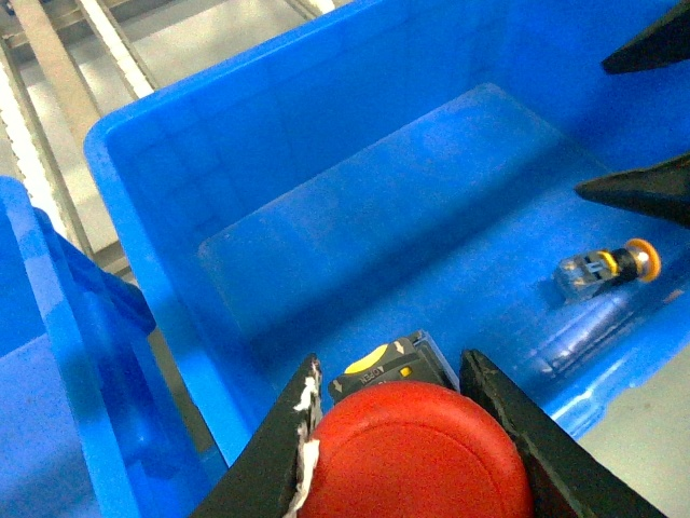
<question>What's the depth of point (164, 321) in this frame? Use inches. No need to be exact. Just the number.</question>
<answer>9</answer>
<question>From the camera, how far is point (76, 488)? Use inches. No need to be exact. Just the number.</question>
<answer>14</answer>
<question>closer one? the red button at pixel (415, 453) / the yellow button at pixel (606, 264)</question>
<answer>red button</answer>
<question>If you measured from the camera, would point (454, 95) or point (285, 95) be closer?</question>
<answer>point (285, 95)</answer>
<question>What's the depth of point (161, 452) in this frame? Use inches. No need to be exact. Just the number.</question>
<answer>9</answer>
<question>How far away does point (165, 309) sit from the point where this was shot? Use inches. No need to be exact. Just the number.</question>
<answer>9</answer>
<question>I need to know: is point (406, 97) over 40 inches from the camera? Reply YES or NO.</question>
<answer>NO</answer>
